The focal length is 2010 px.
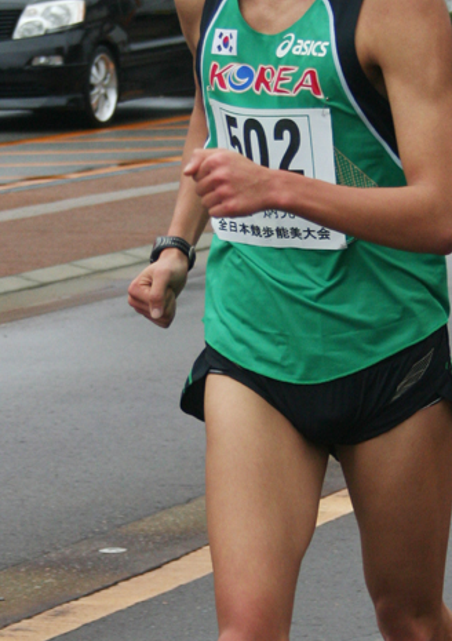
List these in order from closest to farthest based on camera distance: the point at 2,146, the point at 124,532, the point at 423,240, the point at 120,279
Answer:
the point at 423,240 → the point at 124,532 → the point at 120,279 → the point at 2,146

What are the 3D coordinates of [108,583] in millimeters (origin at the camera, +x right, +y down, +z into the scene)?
(-314, 701, 5334)

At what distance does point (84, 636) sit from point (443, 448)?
1957 millimetres

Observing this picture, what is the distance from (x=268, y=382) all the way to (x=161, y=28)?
16.2 m

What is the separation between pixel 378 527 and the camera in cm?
309

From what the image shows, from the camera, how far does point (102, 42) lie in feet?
59.0

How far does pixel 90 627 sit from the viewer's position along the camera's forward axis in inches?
195

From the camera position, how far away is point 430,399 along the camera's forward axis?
10.2 feet

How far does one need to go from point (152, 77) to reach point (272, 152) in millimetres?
15960

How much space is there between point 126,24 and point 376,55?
1559 cm

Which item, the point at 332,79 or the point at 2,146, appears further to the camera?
the point at 2,146

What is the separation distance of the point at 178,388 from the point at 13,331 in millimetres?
1535

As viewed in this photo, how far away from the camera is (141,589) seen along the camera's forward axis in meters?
5.29

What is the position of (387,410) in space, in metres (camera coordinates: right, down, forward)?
(0.25, 0.14, 3.07)

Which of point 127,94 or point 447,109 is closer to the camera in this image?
point 447,109

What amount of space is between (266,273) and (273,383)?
170mm

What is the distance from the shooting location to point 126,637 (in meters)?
4.88

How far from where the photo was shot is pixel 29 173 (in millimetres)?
15006

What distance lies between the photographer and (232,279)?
3.14m

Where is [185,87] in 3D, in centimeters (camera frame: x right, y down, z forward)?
(-39, -226, 1960)

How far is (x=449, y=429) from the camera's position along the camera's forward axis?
10.5ft

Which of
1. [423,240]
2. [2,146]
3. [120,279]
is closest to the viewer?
[423,240]
